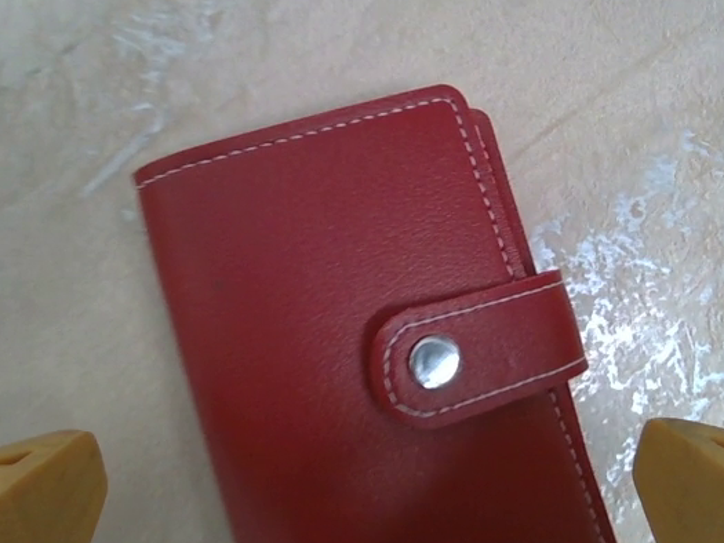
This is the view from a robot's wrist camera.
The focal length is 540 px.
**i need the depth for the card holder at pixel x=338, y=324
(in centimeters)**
Estimated at 10cm.

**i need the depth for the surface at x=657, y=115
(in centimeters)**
Estimated at 13cm.

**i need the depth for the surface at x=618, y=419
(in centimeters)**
Estimated at 13cm.

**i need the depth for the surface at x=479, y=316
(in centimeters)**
Estimated at 10cm.

